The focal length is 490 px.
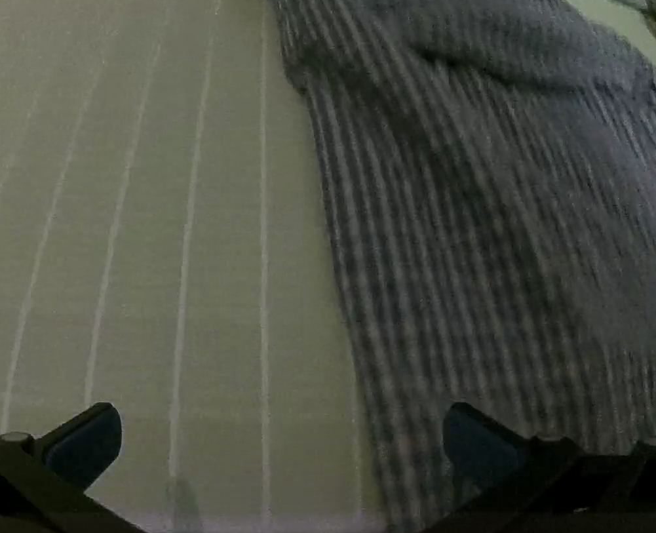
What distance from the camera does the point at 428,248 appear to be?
0.912 feet

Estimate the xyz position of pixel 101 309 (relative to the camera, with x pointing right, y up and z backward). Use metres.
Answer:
(-0.113, -0.021, -0.227)

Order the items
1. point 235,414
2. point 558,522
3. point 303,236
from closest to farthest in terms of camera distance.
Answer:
1. point 558,522
2. point 235,414
3. point 303,236

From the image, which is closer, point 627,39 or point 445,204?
point 445,204

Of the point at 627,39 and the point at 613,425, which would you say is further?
the point at 627,39

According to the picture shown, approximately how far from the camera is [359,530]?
0.200 m

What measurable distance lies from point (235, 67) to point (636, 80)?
0.432m

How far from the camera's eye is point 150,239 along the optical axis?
0.830ft

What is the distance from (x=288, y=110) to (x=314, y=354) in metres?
0.172

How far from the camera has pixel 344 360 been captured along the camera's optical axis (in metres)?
0.241

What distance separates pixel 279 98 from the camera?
327mm

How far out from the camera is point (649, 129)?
0.415 metres

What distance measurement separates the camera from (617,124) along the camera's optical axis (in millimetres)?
401

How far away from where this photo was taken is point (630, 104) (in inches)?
16.66

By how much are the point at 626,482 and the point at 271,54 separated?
0.358 m

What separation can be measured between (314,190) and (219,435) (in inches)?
5.98

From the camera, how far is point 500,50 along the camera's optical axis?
37.4cm

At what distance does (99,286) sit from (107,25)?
245 millimetres

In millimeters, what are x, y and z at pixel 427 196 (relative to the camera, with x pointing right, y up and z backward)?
(61, 43, -295)

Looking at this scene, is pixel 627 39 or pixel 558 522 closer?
pixel 558 522

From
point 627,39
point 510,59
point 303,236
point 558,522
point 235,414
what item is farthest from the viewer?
point 627,39

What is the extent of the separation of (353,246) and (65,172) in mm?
178

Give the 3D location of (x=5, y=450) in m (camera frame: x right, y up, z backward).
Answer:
(-0.066, -0.038, -0.081)
